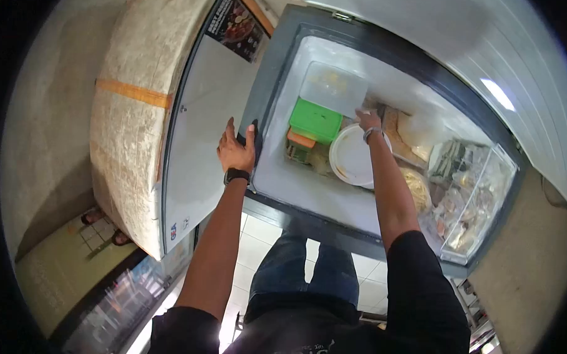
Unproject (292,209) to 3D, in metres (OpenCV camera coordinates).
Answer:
(0.025, 0.093, 0.547)

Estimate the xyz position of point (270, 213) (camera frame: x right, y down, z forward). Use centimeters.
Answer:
(-3.9, 10.8, 55.3)

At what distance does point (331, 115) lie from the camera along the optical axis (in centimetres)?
70.1

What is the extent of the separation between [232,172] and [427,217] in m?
0.81

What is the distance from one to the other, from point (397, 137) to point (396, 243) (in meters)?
0.71

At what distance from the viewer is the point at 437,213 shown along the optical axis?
0.60 metres

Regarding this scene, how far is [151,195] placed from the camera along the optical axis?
1.731ft

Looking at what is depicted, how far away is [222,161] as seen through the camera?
1.588ft

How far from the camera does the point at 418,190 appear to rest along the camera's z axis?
2.340 ft

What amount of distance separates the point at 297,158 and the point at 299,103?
313mm

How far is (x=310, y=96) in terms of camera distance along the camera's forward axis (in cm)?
66.7

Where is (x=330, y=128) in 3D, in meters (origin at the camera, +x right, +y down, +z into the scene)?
(0.191, -0.199, 0.758)

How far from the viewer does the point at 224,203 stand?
15.99 inches

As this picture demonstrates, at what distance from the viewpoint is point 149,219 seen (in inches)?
22.81

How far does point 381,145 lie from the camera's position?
0.47m
